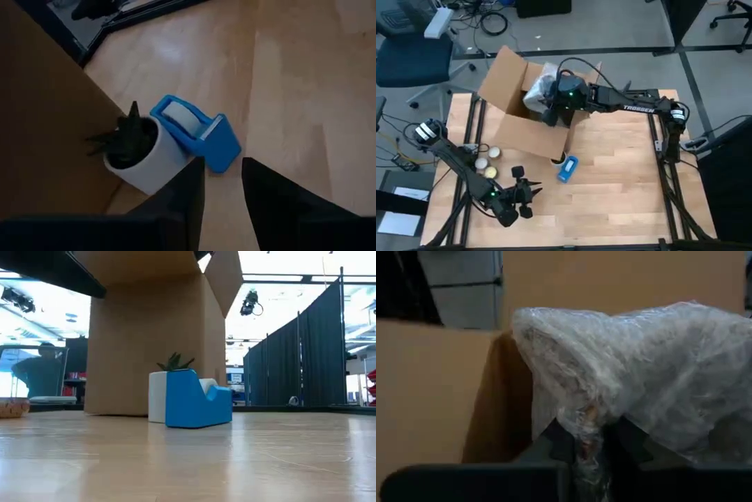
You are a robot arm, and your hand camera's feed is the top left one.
The approach-axis offset between the TCP and the plant @ (141, 157) is 123 mm.
The off-center distance of the plant @ (141, 157) from the gripper centerline is 76 mm left.
